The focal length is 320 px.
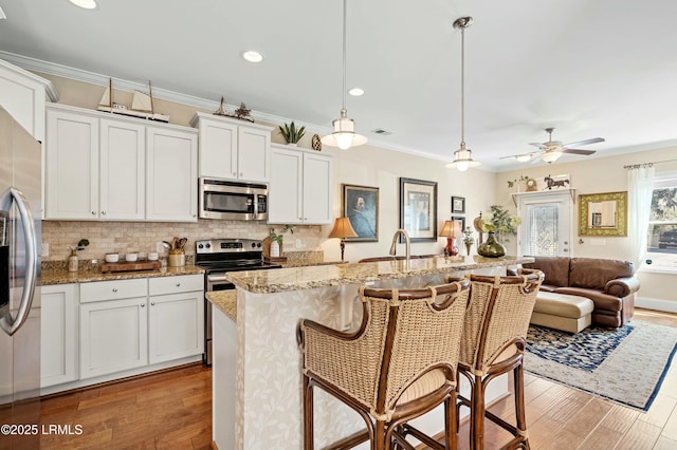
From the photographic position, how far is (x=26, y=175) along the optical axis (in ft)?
4.70

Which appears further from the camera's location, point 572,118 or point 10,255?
point 572,118

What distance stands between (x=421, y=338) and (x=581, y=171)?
21.7 ft

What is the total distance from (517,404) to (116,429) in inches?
97.2

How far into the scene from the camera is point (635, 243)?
529cm

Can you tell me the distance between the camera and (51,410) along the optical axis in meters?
2.25

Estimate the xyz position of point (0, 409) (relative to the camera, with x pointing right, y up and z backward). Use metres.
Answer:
(-1.23, -0.67, -1.15)

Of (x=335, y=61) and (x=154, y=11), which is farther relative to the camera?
(x=335, y=61)

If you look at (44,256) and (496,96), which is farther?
(496,96)

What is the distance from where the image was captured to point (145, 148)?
117 inches

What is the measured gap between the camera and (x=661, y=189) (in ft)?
17.1

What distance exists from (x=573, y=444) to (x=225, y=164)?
360 cm

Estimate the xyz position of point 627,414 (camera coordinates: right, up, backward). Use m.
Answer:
(2.10, -1.38, -2.29)

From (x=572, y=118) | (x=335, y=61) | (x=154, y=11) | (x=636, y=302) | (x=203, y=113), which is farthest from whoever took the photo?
(x=636, y=302)

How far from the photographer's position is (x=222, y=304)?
1661mm

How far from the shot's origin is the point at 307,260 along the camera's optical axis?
4191 millimetres

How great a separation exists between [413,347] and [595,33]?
2675 mm

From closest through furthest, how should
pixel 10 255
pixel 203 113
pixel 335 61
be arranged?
pixel 10 255, pixel 335 61, pixel 203 113

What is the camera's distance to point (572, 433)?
2072 mm

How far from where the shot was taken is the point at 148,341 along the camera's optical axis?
2.74m

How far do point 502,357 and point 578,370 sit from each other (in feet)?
6.65

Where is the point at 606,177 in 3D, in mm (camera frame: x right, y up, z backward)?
(4841, 850, -5707)

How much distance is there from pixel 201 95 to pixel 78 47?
1070mm
